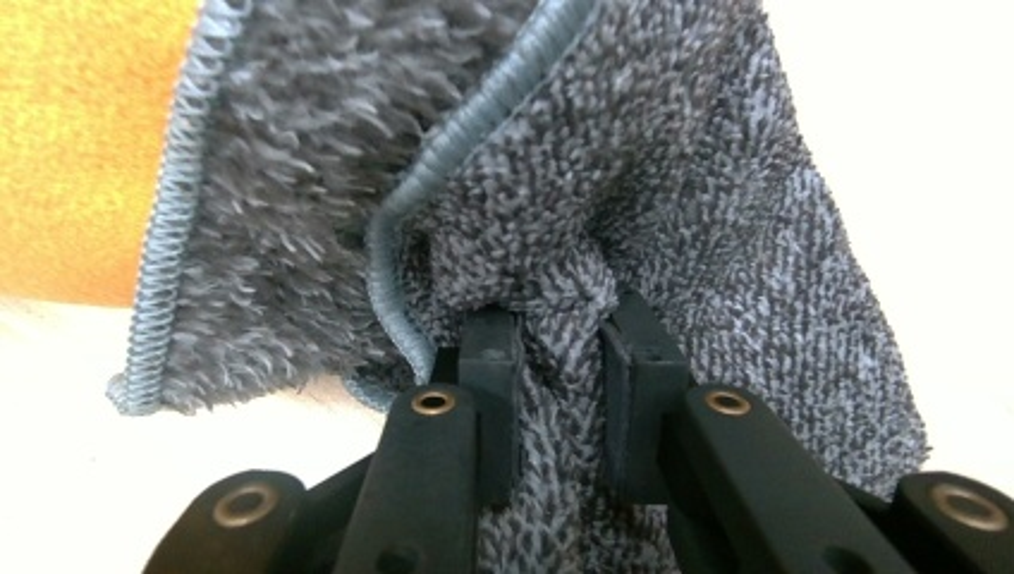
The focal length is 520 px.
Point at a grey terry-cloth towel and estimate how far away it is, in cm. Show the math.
Pixel: (446, 156)
Opposite edges: (139, 285), (866, 285)
Size in pixels = 866 - 139 = 727 px
Actual size ≈ 12.7 cm
Distance from the camera = focal length * actual size / size in pixels = 520 * 12.7 / 727 = 9.1 cm
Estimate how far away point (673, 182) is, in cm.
8.7
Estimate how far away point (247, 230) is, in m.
0.075
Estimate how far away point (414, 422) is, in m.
0.066
